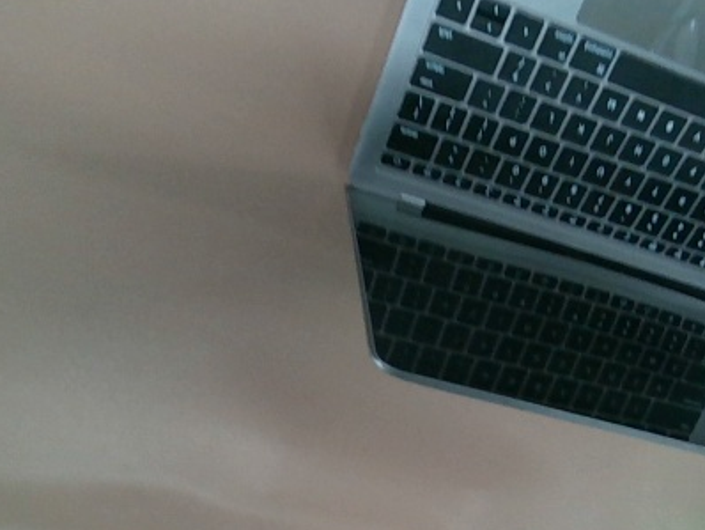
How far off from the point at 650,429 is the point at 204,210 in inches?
10.78

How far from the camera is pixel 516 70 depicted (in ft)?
1.20

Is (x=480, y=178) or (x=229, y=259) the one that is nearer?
(x=480, y=178)

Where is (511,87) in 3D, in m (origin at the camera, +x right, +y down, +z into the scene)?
(0.085, -0.095, 0.370)

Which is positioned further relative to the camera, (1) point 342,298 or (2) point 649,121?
(1) point 342,298

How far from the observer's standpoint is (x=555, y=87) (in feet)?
1.21

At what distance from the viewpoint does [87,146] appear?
0.39 m

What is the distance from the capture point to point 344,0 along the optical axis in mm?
352

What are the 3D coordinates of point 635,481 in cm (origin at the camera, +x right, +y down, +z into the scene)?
(22.6, 17.3, 53.0)

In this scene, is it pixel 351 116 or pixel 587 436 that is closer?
pixel 351 116

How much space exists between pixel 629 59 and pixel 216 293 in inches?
10.78

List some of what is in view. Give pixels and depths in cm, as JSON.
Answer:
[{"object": "laptop", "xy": [642, 137], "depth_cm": 38.5}]

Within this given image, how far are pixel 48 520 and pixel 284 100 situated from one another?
386 millimetres

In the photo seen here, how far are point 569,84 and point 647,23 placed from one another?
4.8 centimetres

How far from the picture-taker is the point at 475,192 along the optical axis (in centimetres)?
40.0

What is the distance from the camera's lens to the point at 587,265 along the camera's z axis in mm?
426

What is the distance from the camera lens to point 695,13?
0.35 m

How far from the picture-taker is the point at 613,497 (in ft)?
1.77
